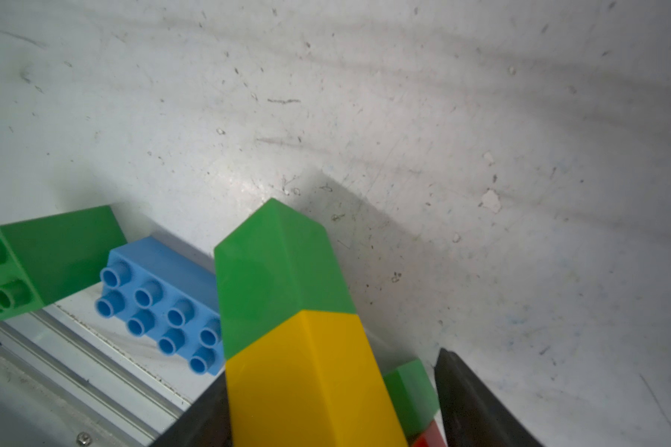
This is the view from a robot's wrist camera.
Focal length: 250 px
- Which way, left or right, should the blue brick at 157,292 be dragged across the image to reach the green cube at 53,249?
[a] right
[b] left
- [b]
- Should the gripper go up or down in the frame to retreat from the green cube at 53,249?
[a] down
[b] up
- [a]
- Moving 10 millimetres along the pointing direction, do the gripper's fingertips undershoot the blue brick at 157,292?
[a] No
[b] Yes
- [b]
